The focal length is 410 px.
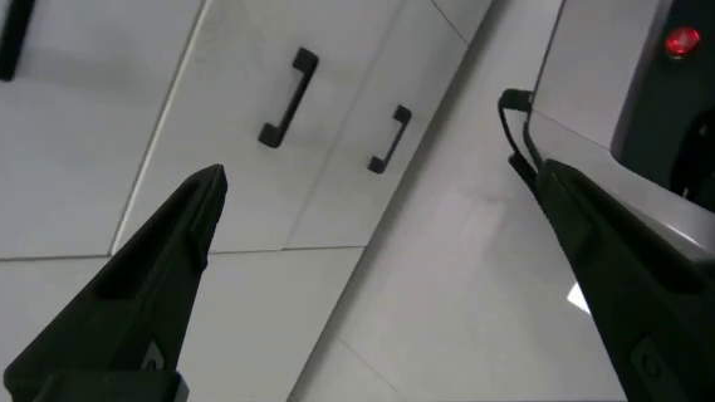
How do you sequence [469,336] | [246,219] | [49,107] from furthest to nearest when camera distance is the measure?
[469,336]
[246,219]
[49,107]

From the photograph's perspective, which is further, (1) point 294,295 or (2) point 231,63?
(1) point 294,295

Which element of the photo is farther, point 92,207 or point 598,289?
point 92,207

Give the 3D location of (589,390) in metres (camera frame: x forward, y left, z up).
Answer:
(0.607, -0.345, -0.281)

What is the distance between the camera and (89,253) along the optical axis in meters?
0.332

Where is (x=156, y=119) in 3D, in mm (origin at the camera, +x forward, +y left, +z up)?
(321, 156, 63)

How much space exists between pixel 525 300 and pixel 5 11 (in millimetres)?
690

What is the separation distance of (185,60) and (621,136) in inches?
16.63

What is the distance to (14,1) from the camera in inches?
8.54

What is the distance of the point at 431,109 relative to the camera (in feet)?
1.968

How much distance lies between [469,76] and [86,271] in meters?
0.647

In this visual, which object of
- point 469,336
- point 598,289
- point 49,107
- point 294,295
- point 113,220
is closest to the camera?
point 598,289

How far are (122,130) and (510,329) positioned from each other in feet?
2.020

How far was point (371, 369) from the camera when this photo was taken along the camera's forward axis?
78.3cm

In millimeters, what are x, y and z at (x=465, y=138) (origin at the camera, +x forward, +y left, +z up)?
(733, -192, 109)

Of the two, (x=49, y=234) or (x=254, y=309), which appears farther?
(x=254, y=309)

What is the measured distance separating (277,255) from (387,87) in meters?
0.244

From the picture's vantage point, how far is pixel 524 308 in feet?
2.168

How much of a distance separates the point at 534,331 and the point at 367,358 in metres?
0.311

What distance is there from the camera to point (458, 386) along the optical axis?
70.2 centimetres

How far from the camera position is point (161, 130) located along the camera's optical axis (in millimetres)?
327

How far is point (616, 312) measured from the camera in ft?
0.307

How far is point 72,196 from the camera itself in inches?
11.93
